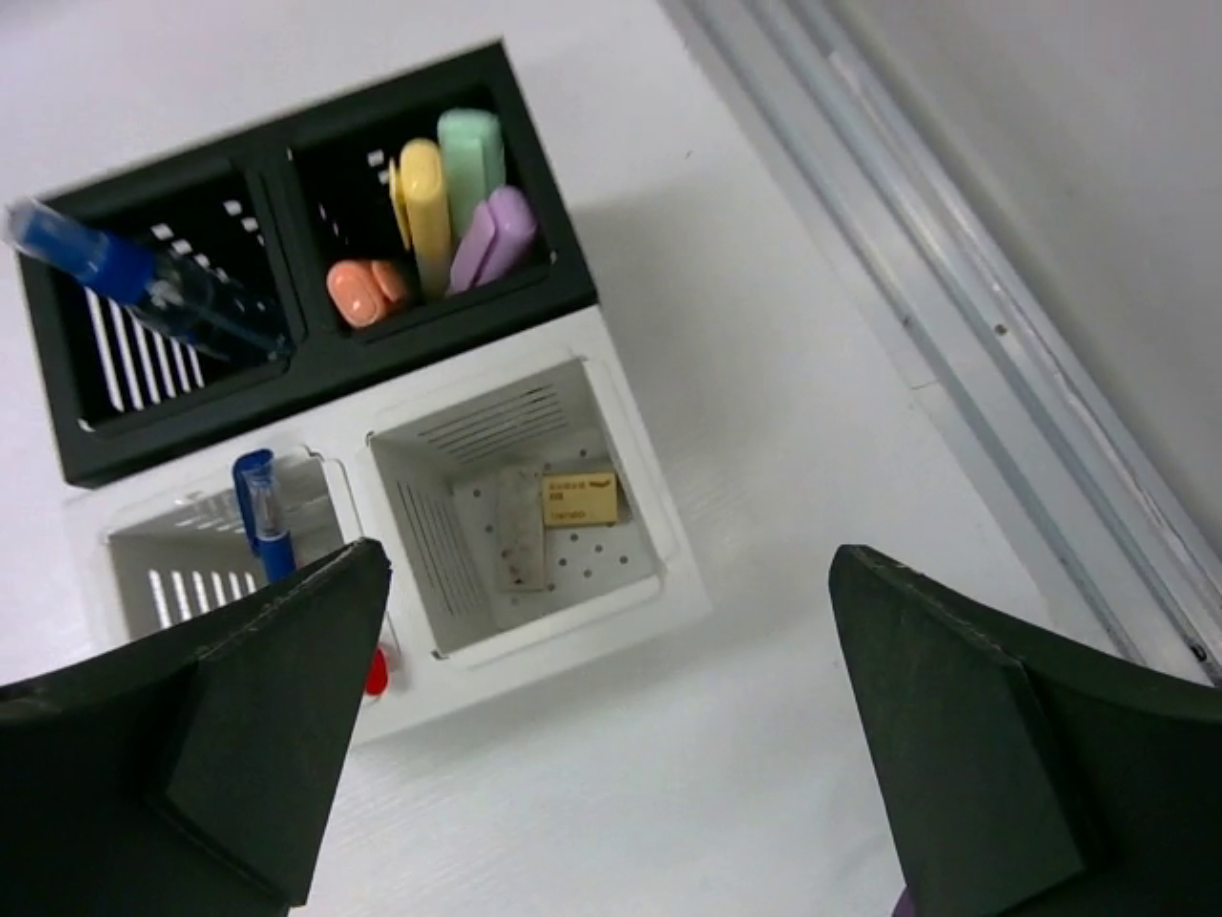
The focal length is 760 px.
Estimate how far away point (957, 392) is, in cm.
38.3
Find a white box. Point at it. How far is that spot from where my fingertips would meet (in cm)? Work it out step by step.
Where the fingertips would meet: at (604, 561), depth ≈ 14.9 cm
White box: at (392, 463), depth ≈ 25.6 cm
Forward = object depth - fingertip depth = 25.6 - 14.9 = 10.7 cm
Right of the fingertips ≈ -7.2 cm
Down from the fingertips ≈ -1.8 cm
Total distance = √(forward² + right² + down²) = √(10.7² + (-7.2)² + (-1.8)²) = 13.0 cm
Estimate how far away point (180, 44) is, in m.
0.42
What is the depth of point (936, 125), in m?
0.42
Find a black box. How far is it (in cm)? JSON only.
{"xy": [281, 199], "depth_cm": 25.9}
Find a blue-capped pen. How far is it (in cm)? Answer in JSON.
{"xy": [256, 488], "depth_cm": 23.2}
